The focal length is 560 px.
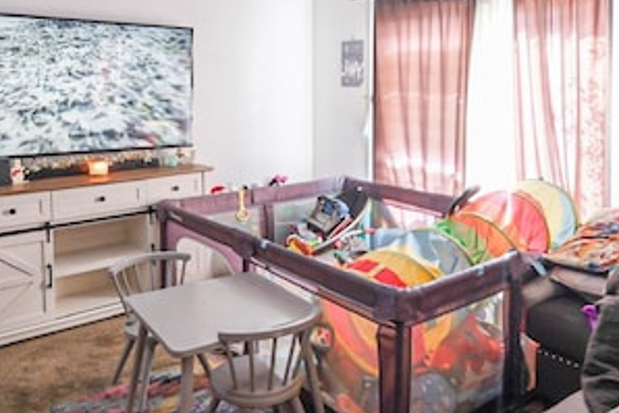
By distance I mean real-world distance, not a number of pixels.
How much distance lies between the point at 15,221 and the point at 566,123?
2.90 m

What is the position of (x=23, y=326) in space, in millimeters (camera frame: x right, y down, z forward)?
(-1507, 616, 3040)

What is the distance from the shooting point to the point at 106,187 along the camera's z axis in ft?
10.5

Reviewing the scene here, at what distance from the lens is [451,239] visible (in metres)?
2.39

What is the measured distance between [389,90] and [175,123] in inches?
58.6

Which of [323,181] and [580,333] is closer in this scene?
[580,333]

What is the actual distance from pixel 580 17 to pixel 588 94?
0.39 m

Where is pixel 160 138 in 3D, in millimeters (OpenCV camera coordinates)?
(-1000, -475, 3721)

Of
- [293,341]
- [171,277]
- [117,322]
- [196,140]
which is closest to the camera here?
[293,341]

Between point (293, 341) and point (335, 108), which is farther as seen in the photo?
point (335, 108)

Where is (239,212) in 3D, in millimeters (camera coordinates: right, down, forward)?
(-398, 19, 3217)

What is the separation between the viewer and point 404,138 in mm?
3816

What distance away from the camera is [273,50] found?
4.26 m

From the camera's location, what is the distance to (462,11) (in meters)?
3.30

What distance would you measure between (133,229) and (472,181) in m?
2.16

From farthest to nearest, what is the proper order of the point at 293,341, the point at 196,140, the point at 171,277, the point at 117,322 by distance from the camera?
the point at 196,140, the point at 117,322, the point at 171,277, the point at 293,341

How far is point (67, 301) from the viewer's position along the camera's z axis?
3.30 meters

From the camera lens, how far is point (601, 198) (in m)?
2.86

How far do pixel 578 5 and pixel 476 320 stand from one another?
1714mm

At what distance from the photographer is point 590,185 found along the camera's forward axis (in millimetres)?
2876

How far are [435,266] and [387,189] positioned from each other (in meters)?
1.33

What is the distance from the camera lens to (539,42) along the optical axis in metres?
2.94

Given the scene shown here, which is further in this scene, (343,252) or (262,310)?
(343,252)
